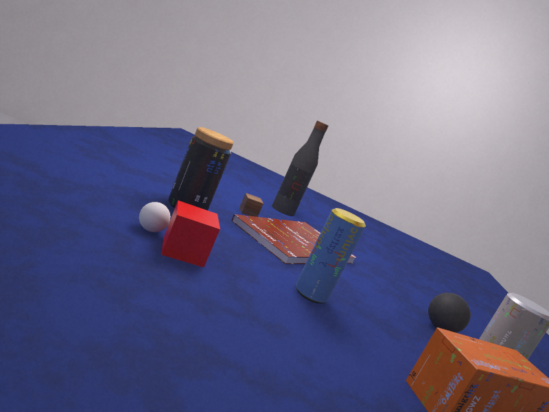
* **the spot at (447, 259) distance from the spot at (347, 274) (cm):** 70
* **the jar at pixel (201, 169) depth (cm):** 71
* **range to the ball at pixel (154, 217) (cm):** 59
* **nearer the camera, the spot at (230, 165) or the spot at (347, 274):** spot at (347, 274)
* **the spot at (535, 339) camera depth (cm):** 60
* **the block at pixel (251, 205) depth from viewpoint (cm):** 88
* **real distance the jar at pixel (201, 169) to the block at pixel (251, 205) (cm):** 19
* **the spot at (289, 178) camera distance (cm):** 101
